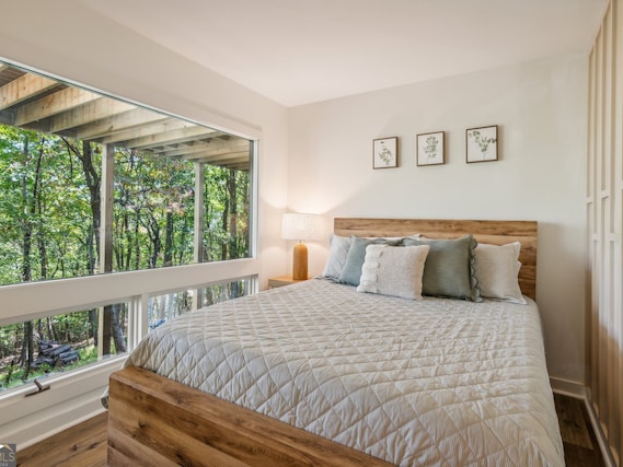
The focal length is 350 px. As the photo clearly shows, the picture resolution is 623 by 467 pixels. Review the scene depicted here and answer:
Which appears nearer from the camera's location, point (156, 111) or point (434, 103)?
point (156, 111)

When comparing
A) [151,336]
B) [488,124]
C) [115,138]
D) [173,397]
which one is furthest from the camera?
[488,124]

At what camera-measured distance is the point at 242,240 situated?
134 inches

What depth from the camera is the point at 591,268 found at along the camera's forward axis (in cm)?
236

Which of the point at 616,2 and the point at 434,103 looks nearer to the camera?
the point at 616,2

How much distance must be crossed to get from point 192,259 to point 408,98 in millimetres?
2325

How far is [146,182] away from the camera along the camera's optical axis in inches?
98.7

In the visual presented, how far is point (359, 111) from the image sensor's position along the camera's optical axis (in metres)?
3.39

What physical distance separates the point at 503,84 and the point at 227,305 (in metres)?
2.62

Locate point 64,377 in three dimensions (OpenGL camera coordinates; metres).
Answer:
(-1.46, -0.85, -2.02)

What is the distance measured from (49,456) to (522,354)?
2.24 metres

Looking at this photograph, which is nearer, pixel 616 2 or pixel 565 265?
pixel 616 2

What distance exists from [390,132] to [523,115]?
102cm

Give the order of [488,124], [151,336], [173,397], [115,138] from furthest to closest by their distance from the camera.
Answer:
[488,124], [115,138], [151,336], [173,397]

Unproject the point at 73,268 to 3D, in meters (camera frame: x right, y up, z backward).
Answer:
(-1.43, -0.21, -2.06)

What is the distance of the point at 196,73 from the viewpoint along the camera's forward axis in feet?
9.05

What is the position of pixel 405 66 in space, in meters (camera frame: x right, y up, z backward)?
(0.73, 1.31, -2.79)

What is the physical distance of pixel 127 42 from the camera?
2.25 m

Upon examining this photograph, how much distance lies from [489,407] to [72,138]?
8.00 ft

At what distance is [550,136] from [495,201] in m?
0.57

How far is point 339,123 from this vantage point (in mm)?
3499

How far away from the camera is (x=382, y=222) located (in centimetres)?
320

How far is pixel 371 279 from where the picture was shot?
241 centimetres
